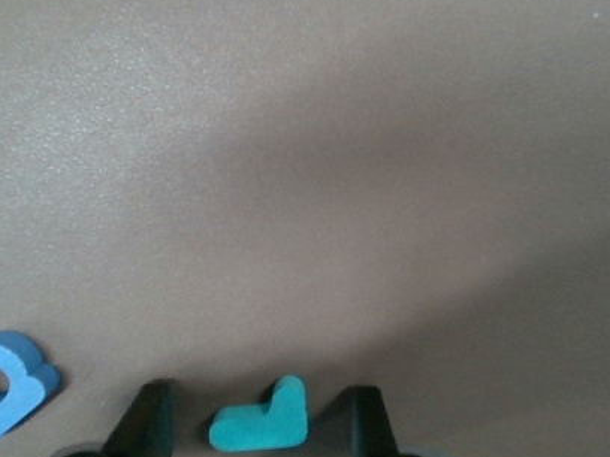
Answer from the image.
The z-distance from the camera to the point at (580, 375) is 15.4cm.
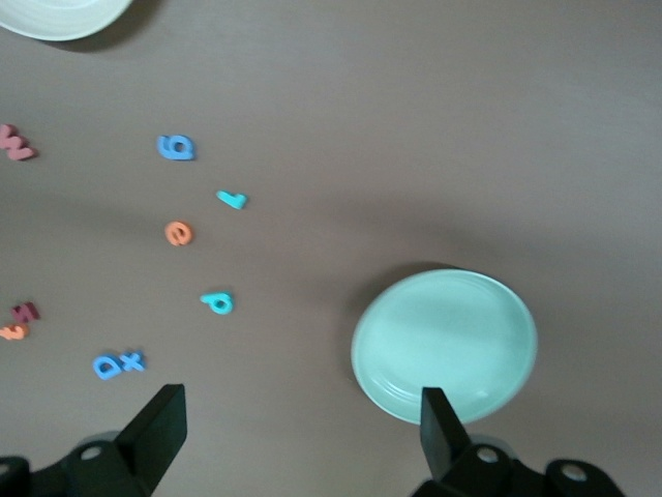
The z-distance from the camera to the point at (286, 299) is 45.2cm.
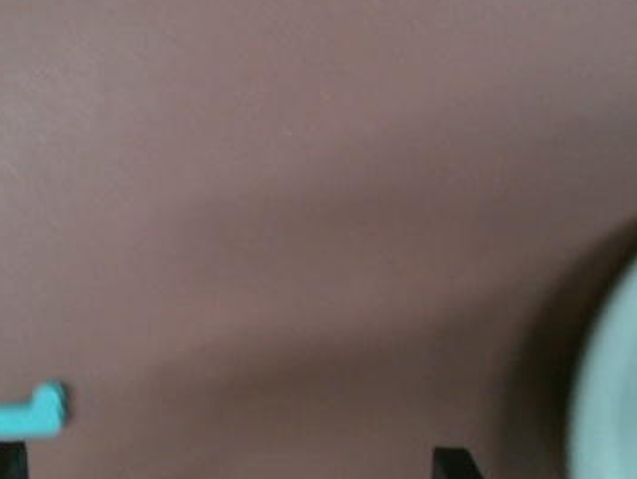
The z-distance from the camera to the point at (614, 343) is 25.4cm.
